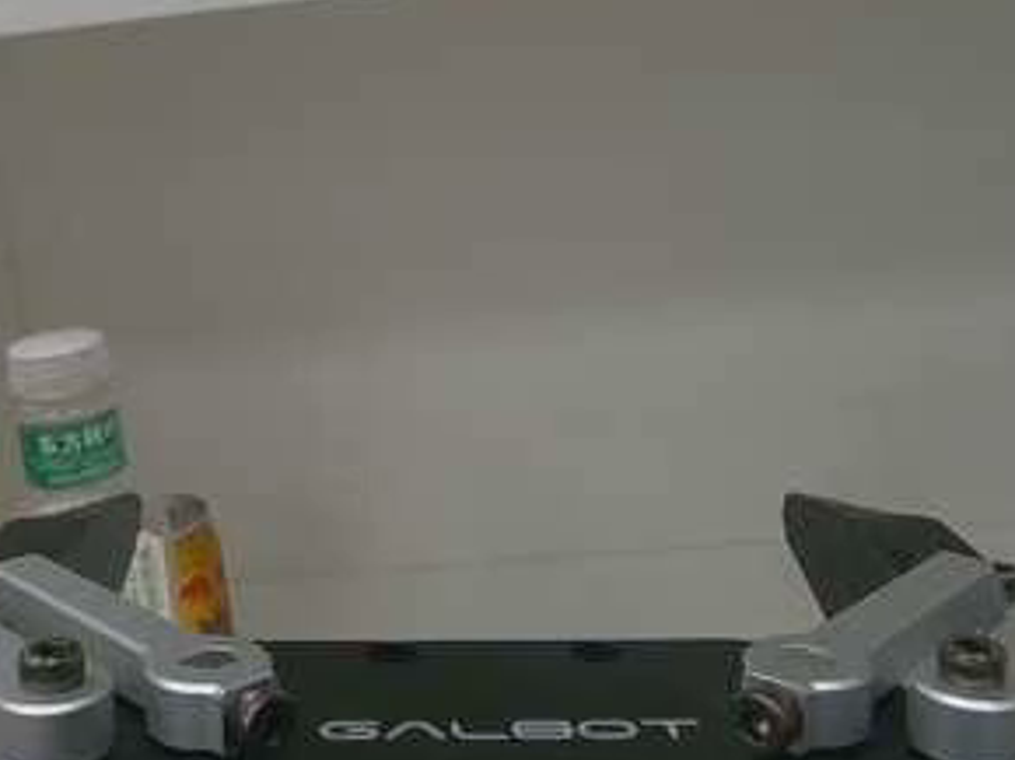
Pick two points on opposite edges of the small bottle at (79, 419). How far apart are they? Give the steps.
Actual size ≈ 4.0 cm
Endpoints: (16, 426), (117, 415)
Apparent size = √((117 − 16)² + (426 − 415)²) = 102 px
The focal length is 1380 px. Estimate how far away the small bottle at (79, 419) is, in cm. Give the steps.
Depth = focal length × actual size / apparent size = 1380 × 4.0 / 102 = 54.1 cm
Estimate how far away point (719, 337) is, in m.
0.742
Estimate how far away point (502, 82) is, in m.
0.728
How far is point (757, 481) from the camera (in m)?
0.753
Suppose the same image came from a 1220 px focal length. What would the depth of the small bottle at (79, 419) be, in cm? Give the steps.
Depth = focal length × actual size / apparent size = 1220 × 4.0 / 102 = 47.8 cm
